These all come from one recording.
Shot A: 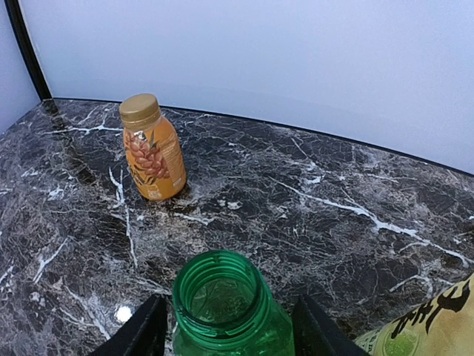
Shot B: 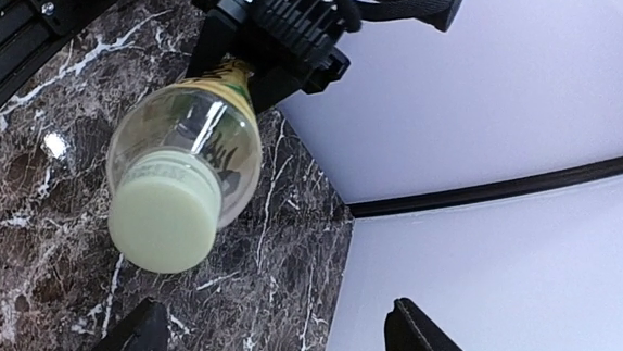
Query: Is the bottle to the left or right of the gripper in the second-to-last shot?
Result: left
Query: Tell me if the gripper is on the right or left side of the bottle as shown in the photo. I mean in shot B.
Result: right
